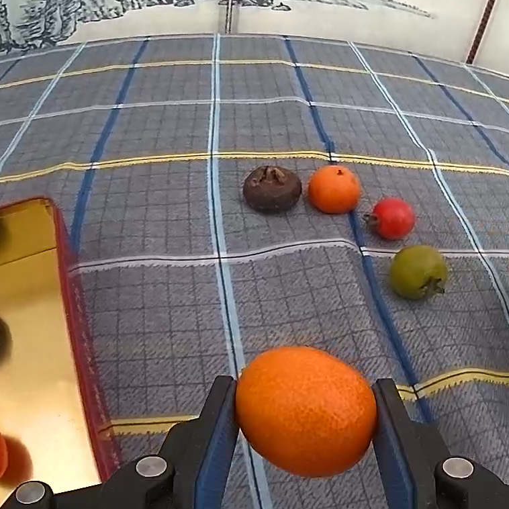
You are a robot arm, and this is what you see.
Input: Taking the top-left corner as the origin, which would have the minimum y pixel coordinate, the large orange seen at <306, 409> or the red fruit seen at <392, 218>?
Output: the red fruit
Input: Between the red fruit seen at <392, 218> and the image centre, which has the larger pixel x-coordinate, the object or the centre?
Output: the object
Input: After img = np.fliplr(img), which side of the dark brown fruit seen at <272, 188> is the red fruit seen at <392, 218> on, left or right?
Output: left
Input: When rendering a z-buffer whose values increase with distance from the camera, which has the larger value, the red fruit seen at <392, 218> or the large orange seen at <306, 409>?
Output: the red fruit
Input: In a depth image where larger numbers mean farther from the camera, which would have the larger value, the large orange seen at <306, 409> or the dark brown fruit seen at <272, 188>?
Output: the dark brown fruit
